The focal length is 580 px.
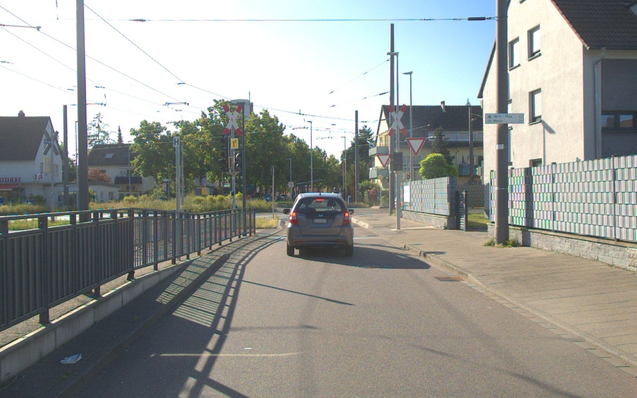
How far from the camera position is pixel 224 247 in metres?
16.1

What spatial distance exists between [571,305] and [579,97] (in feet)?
55.6

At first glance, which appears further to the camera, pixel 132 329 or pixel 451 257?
pixel 451 257

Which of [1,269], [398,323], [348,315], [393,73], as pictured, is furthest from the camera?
[393,73]

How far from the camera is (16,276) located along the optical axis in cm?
476

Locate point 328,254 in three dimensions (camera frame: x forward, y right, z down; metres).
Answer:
(14.78, 0.26, 1.35)

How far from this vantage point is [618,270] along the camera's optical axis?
1003 cm

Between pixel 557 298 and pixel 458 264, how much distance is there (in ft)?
12.0

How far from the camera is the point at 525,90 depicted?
2675cm

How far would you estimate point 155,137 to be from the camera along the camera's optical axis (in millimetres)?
78725

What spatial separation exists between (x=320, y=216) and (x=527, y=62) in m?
17.4

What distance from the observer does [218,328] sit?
6.70 meters

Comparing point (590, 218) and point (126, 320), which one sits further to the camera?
point (590, 218)

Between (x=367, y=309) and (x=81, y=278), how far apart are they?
145 inches

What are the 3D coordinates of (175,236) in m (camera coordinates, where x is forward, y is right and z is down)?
(11.00, -2.71, 0.67)

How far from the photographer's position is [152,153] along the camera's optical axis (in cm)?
7682

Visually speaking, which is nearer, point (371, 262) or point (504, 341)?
point (504, 341)

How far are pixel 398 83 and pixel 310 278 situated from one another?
22.7 metres

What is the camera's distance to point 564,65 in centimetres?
2351

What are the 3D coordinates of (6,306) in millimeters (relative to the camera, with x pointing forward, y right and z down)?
(4583, -2473, 811)

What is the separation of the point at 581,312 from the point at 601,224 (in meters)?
4.38

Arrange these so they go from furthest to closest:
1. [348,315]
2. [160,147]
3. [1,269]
1. [160,147]
2. [348,315]
3. [1,269]

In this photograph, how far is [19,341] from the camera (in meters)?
4.66
